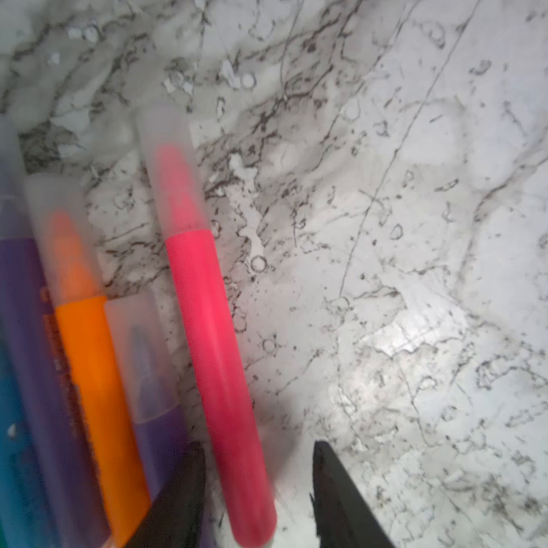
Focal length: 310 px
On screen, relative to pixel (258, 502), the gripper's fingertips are higher.
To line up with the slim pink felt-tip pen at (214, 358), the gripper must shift left.
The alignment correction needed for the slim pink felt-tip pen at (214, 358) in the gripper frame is 1.3 cm left and 2.5 cm up.
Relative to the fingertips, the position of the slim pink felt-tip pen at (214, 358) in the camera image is higher.
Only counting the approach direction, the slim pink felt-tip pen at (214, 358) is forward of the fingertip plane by 1.2 cm.
